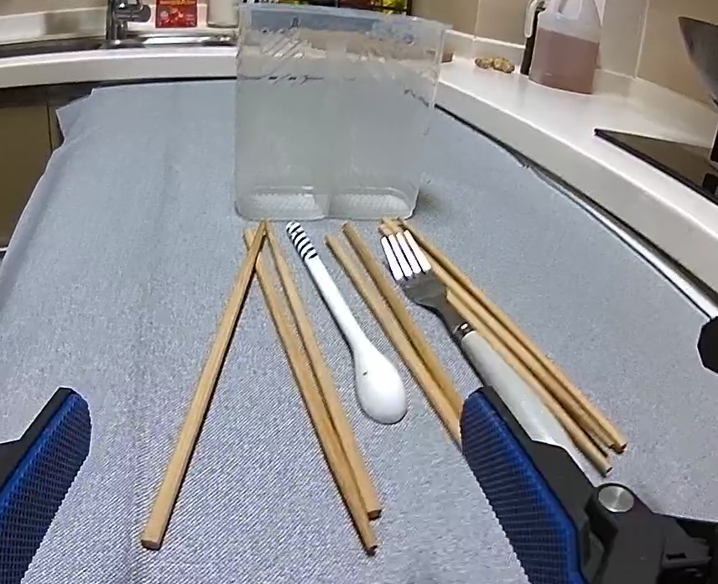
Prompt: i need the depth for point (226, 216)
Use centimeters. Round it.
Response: Roughly 37 cm

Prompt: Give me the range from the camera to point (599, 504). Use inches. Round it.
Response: Roughly 3 in

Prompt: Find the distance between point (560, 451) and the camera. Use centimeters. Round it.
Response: Roughly 9 cm

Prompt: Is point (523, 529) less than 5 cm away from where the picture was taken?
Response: No

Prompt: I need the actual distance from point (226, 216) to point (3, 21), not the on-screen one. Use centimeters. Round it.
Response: Roughly 119 cm

